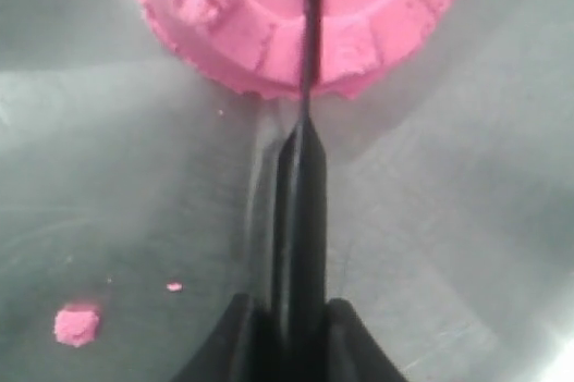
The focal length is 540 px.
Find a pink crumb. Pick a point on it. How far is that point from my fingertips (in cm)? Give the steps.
Where the fingertips would meet: at (293, 367), depth ~ 12.0 cm
Pink crumb: at (76, 324), depth ~ 12.8 cm
Forward = object depth - fingertip depth = 12.8 - 12.0 = 0.8 cm
Right of the fingertips ~ -5.1 cm
Down from the fingertips ~ -0.8 cm
Distance = sqrt(forward**2 + right**2 + down**2) = sqrt(0.8**2 + (-5.1)**2 + (-0.8)**2) = 5.2 cm
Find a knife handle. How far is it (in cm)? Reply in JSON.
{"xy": [298, 228], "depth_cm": 10.8}
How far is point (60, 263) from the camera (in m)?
0.126
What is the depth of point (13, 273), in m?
0.124
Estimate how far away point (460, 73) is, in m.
0.134
